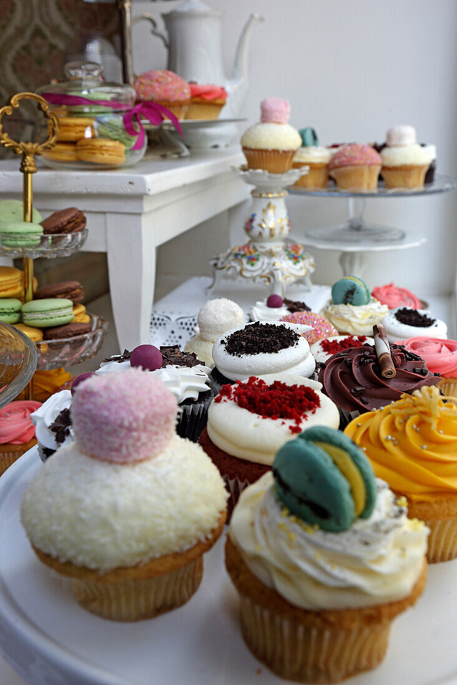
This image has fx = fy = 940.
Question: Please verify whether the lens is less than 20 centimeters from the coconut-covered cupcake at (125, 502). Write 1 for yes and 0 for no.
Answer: 0

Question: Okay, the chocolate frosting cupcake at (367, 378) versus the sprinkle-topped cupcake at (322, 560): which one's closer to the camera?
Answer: In this photo, of the chocolate frosting cupcake at (367, 378) and the sprinkle-topped cupcake at (322, 560), the one closer to the camera is the sprinkle-topped cupcake.

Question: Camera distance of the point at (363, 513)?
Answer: The point at (363, 513) sits 36.3 centimeters from the camera.

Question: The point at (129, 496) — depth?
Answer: The point at (129, 496) lies at roughly 37.5 centimeters from the camera.

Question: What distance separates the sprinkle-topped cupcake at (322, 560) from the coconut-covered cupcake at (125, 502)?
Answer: A straight line from the sprinkle-topped cupcake at (322, 560) to the coconut-covered cupcake at (125, 502) would be 8.1 centimeters long.

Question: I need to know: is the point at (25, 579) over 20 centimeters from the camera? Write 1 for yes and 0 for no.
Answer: 1

